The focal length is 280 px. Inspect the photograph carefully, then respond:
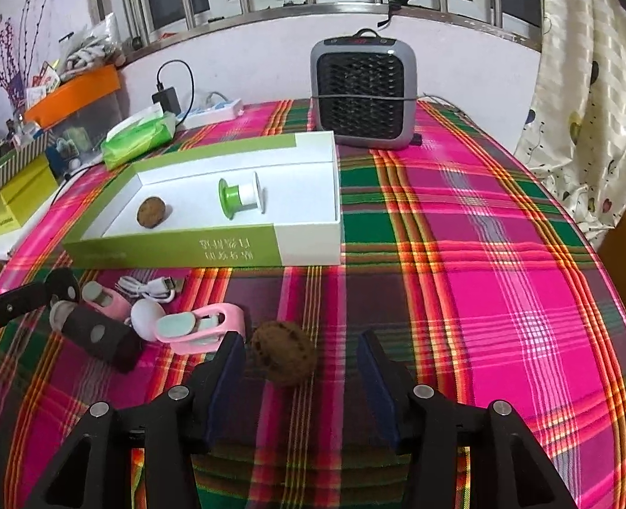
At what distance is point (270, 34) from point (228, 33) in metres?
0.10

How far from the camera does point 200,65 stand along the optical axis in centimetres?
49.8

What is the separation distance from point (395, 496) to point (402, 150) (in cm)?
32.1

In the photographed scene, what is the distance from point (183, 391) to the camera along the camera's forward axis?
6.9cm

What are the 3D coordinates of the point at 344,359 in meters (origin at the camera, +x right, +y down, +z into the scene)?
(0.016, 0.053, 0.132)

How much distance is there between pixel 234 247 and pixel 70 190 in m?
0.45

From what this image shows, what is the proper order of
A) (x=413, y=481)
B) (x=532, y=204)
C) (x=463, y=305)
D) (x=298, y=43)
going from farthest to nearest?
1. (x=298, y=43)
2. (x=532, y=204)
3. (x=463, y=305)
4. (x=413, y=481)

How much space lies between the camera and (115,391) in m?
0.12

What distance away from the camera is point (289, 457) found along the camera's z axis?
3.87 inches

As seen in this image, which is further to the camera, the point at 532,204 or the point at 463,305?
the point at 532,204

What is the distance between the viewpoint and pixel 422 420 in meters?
0.06

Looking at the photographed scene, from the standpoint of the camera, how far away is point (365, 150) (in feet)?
0.98

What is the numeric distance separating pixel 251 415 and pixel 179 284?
4.00 inches

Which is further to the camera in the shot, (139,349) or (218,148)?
(218,148)

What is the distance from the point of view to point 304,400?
11.8 centimetres

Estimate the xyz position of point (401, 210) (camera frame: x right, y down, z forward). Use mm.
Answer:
(72, -36, 215)

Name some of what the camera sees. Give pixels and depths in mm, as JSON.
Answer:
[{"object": "loose walnut", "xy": [284, 358], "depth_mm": 112}, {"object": "box", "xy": [309, 245], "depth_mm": 165}]

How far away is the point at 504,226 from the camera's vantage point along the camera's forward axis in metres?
0.20
